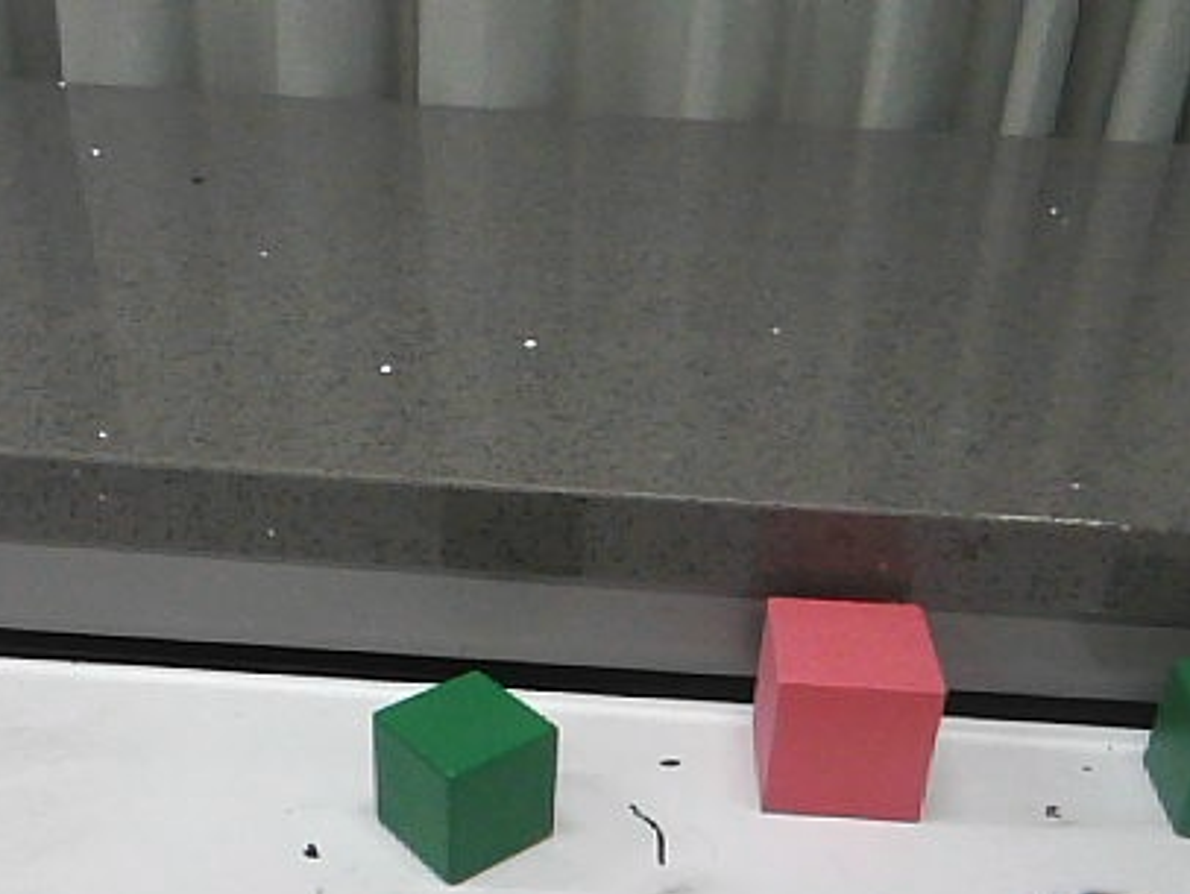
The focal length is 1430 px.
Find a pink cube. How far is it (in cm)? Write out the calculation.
Position in the image: (848, 687)
Opposite edges: (841, 816), (856, 602)
Size in pixels = √((856 − 841)² + (816 − 602)²) = 215 px
Actual size ≈ 8.1 cm
Distance from the camera = focal length × actual size ÷ size in pixels = 1430 × 8.1 ÷ 215 = 53.9 cm
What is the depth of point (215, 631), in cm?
60.6
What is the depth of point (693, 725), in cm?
58.5
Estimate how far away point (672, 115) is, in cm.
108.3
